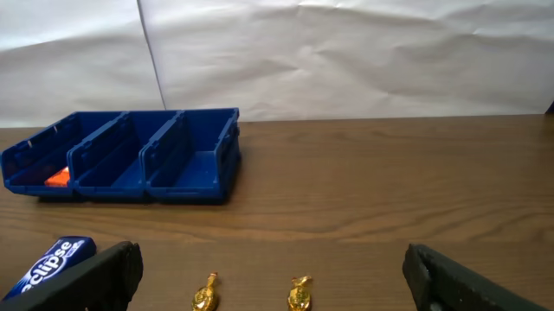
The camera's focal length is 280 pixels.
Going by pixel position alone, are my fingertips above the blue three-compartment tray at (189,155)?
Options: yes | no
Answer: no
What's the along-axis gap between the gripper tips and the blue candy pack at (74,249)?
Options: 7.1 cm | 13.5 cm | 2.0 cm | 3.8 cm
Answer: 13.5 cm
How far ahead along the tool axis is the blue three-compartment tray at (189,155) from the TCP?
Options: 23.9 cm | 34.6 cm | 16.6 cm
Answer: 34.6 cm
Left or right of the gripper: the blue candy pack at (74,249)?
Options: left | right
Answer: left
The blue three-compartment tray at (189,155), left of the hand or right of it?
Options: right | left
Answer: left
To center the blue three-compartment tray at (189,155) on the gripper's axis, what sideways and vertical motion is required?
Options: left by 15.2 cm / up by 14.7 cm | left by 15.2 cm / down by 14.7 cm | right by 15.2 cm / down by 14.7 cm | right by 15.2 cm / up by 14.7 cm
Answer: left by 15.2 cm / down by 14.7 cm
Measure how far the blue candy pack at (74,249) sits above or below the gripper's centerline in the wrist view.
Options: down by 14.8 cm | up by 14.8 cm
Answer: down by 14.8 cm
